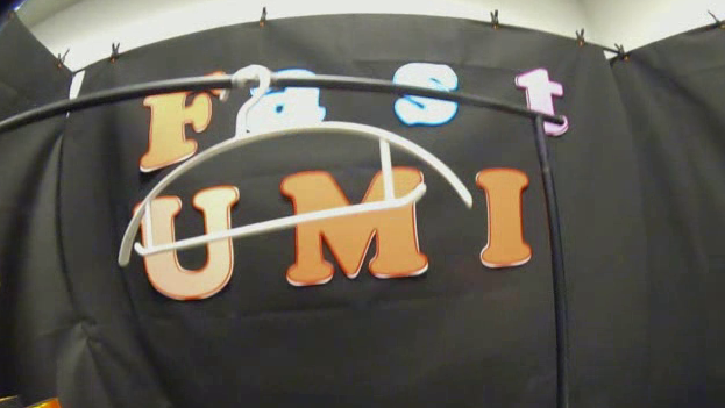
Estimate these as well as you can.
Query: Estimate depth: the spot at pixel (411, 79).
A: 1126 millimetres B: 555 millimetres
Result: A
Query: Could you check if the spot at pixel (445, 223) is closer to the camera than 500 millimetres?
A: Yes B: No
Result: B
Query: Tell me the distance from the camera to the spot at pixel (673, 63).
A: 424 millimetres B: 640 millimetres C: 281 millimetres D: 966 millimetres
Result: D
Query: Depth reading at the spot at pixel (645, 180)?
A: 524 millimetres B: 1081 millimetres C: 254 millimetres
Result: B
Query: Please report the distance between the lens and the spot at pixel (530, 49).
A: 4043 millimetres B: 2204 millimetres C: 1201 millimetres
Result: C
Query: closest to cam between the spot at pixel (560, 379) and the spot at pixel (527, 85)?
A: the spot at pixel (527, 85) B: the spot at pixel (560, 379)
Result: B
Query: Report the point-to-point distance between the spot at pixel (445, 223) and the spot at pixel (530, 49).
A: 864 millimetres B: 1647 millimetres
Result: A
